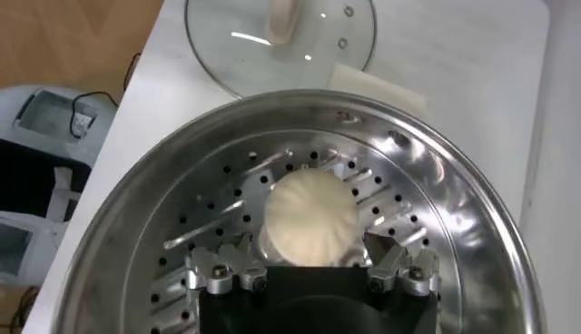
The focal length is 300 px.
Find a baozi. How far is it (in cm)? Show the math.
Position in the image: (309, 217)
Edges: (265, 217), (357, 217)
Apparent size = 357 - 265 = 92 px
True size ~ 6.9 cm
Distance = focal length * true size / apparent size = 300 * 6.9 / 92 = 22.5 cm
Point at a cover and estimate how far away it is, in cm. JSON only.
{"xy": [281, 36], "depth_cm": 40.5}
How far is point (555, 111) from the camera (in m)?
0.46
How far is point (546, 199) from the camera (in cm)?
42.6
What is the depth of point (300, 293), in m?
0.15
